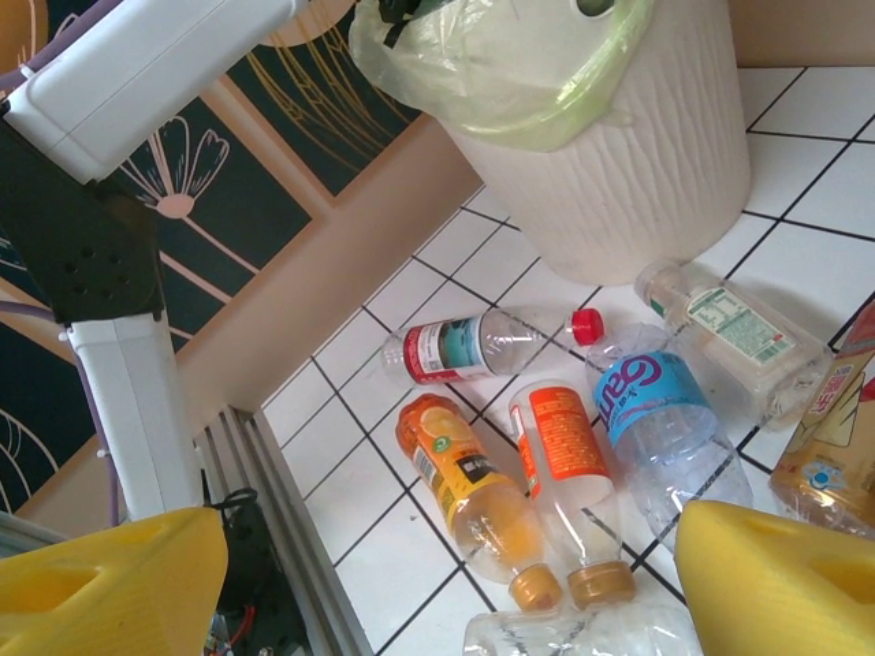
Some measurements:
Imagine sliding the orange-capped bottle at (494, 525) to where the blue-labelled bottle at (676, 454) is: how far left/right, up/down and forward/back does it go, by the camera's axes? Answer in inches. right 4.2, up 2.5, back 2.3
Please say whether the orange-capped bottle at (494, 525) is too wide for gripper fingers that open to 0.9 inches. yes
